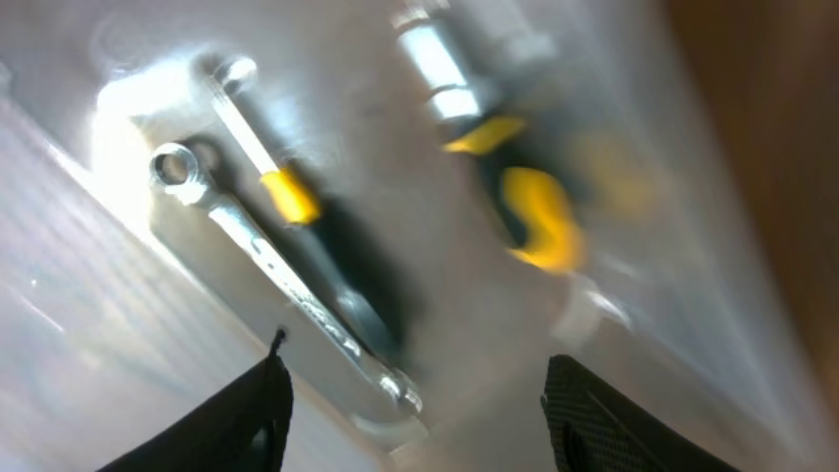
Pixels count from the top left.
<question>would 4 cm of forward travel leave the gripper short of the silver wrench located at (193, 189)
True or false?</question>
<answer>True.</answer>
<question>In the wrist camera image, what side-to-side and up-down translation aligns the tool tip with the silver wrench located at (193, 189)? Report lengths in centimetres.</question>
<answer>Left 9.3 cm, up 1.5 cm.</answer>
